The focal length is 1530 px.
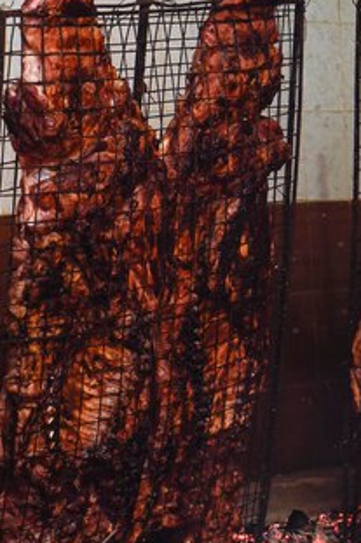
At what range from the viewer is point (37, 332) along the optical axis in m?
5.68

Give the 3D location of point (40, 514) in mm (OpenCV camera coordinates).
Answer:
(-536, 931, 5884)

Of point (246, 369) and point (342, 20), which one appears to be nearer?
point (246, 369)

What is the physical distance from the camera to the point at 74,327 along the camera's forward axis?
5743mm

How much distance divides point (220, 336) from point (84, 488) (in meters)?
0.83

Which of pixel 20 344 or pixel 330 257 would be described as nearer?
pixel 20 344

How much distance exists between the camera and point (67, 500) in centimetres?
592

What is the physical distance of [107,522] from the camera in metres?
6.02

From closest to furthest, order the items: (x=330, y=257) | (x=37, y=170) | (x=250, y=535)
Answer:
(x=37, y=170) < (x=250, y=535) < (x=330, y=257)

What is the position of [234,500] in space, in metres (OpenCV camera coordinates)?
(0.23, 0.95, 6.41)

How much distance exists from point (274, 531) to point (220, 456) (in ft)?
2.29

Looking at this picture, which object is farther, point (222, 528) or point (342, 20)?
point (342, 20)

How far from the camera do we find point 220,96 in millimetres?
5992

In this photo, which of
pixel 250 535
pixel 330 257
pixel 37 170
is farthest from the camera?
pixel 330 257

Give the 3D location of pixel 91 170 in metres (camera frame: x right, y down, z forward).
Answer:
(-0.33, -0.37, 5.65)

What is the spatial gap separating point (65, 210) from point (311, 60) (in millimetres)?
3076

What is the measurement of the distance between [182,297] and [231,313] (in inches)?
10.1

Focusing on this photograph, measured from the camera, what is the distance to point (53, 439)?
228 inches

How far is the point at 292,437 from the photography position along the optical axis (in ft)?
27.3

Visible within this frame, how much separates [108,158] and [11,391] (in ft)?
3.10

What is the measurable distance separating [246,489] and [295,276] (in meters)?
1.86

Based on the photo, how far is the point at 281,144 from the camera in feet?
20.3

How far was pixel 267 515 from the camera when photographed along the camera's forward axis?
734 centimetres
